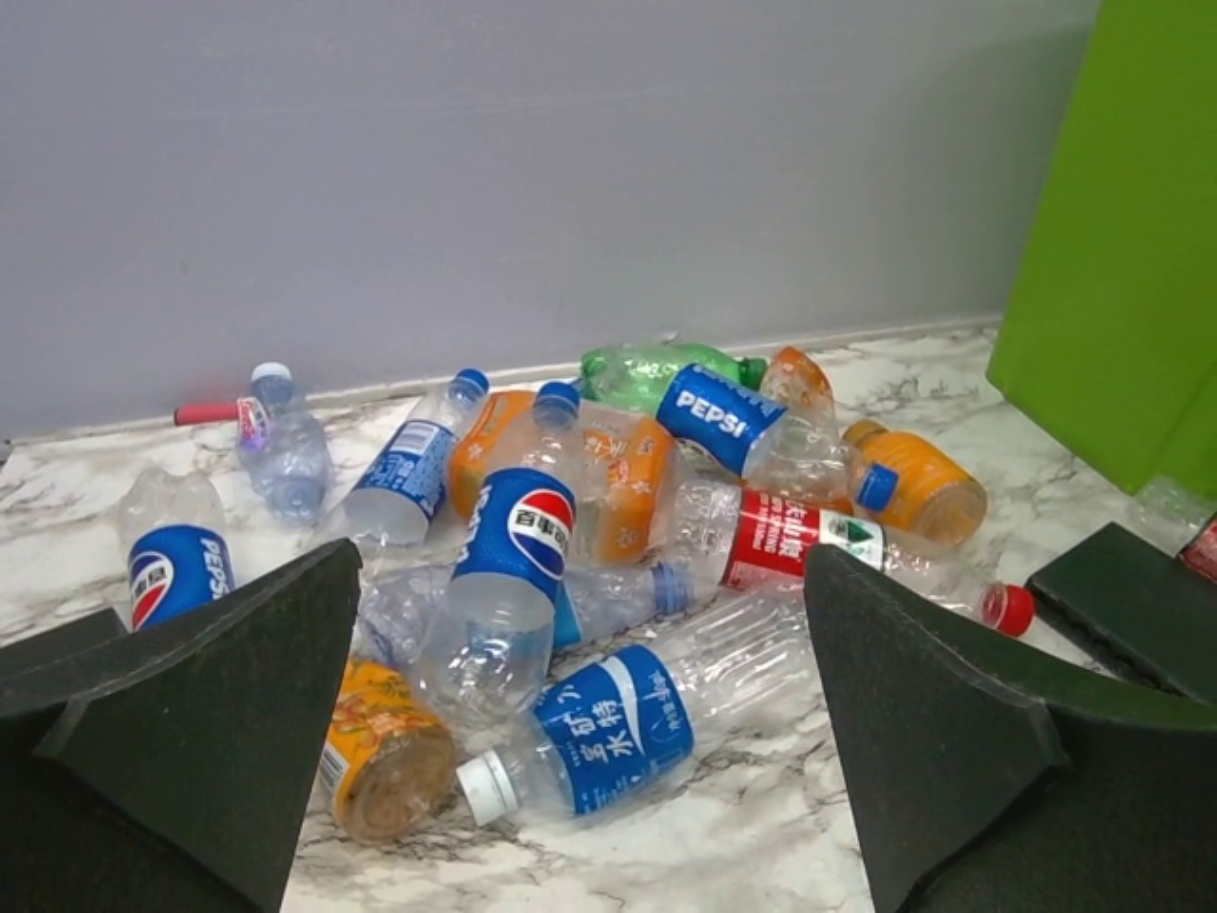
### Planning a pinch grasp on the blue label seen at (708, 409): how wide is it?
about 5.1 centimetres

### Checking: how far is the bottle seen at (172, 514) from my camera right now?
about 47.0 centimetres

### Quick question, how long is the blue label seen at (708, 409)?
about 7.4 centimetres

